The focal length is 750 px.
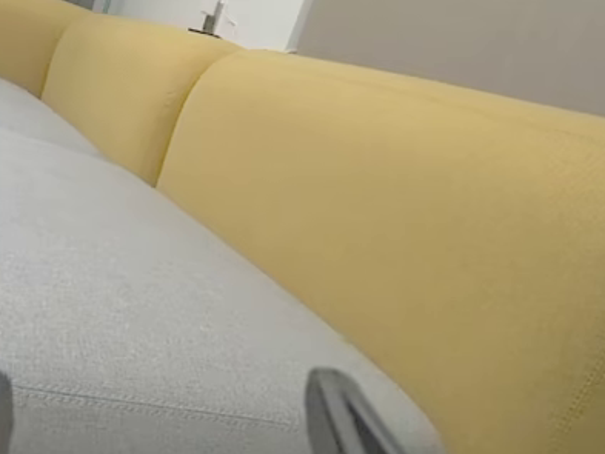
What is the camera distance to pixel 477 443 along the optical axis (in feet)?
2.58

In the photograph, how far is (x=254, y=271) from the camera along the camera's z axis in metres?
1.04

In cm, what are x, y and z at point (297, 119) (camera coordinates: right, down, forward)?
(-1.3, -16.8, 124.9)

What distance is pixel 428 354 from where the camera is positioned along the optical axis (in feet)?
2.86

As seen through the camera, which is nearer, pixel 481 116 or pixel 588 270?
pixel 588 270

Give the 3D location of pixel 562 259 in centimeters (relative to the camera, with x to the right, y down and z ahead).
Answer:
(24.4, 3.4, 78.5)

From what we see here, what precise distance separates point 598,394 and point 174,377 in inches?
15.96

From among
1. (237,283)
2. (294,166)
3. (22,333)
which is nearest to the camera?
(22,333)

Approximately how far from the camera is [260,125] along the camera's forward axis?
4.374 feet

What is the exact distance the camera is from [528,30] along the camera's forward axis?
1.36 meters

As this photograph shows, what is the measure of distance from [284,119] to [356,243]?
33.6cm

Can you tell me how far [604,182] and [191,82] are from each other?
1.05 metres

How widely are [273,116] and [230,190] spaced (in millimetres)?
149

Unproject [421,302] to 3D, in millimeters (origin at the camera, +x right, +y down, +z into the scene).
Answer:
(132, 88, 904)

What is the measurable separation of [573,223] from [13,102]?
5.166ft

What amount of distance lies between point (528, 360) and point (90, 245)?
0.46 meters

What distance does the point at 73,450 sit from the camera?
503 millimetres

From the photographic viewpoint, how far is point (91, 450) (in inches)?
20.13

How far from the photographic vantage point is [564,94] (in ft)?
4.13

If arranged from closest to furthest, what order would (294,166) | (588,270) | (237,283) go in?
(588,270) → (237,283) → (294,166)

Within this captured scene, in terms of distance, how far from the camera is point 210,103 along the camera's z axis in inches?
60.17

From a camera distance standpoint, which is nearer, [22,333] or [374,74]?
[22,333]
